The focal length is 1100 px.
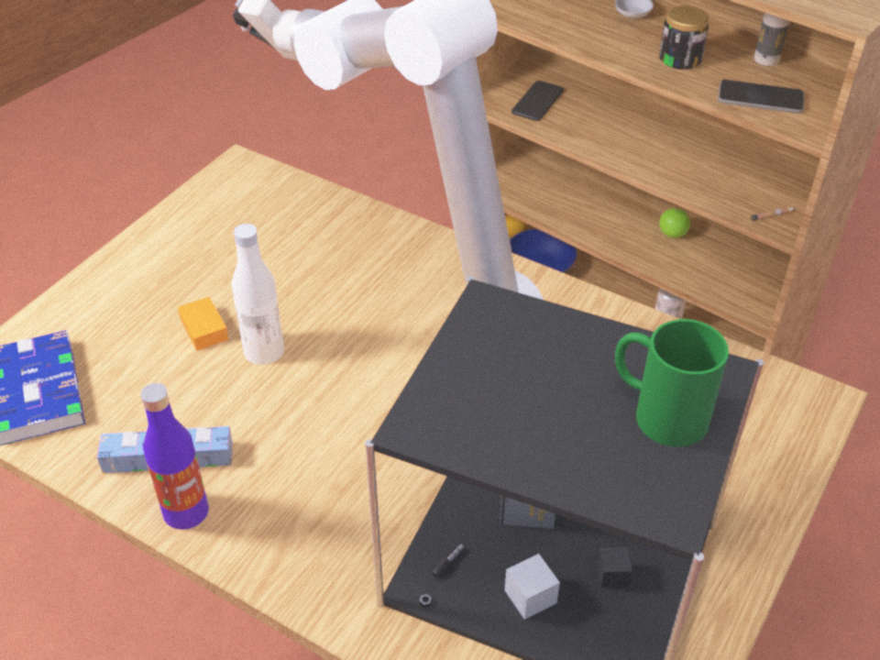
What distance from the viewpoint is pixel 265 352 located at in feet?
5.270

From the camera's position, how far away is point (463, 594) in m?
1.334

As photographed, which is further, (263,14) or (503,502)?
(263,14)

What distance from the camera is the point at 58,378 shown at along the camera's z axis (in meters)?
1.566

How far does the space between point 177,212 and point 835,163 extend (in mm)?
1202

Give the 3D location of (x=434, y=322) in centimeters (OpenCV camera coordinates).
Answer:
(-0.9, -1.2, 168.8)

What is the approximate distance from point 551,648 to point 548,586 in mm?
72

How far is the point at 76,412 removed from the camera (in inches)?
59.87

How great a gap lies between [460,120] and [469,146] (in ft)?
0.121

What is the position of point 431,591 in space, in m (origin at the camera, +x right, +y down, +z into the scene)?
(-0.011, 0.319, 1.337)

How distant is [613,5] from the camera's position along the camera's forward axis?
236.2 centimetres

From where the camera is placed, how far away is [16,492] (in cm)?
261.3

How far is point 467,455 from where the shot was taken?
3.637 ft

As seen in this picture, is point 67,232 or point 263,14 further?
point 67,232

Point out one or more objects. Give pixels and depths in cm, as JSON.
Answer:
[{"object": "plug", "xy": [445, 562], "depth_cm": 135.3}, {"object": "mug", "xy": [673, 390], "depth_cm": 106.3}]

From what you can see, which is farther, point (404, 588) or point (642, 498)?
point (404, 588)

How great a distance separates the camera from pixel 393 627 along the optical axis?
4.315 ft

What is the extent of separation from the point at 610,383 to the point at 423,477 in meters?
0.387
